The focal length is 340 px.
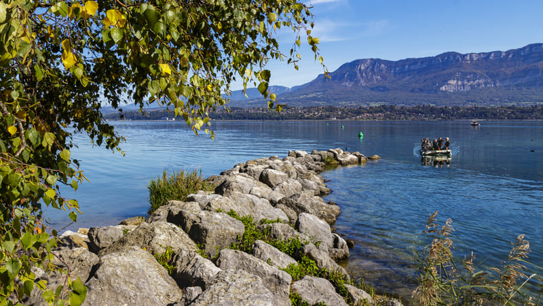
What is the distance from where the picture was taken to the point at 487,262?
1280 cm

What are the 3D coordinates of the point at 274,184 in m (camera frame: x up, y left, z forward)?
(-2.01, -0.19, 21.33)

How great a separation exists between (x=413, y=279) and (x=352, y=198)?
12.2 m

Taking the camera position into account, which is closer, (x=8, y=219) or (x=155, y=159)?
(x=8, y=219)

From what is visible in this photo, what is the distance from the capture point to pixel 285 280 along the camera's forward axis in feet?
24.6

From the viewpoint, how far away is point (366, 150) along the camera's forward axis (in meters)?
58.2

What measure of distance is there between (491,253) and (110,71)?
598 inches

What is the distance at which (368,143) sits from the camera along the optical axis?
242ft

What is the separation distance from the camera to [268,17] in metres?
4.04

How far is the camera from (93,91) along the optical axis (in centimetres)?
695

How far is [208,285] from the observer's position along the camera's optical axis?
637 cm

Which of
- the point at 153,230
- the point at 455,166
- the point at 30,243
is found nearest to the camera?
the point at 30,243

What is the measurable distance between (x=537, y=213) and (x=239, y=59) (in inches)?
888

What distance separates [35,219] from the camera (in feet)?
10.2

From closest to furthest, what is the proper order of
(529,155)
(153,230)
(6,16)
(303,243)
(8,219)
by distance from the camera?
(6,16) → (8,219) → (153,230) → (303,243) → (529,155)

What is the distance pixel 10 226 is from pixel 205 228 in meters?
6.79

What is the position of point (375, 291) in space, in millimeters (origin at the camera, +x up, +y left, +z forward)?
(-4259, -3192, 10336)

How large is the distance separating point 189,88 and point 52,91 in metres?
4.03

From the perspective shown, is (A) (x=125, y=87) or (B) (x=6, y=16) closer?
(B) (x=6, y=16)

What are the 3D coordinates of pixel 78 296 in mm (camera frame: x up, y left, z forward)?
(-1048, 1410, 2447)

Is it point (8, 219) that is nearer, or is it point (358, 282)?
point (8, 219)

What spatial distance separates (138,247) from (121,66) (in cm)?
388

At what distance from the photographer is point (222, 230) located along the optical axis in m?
9.68
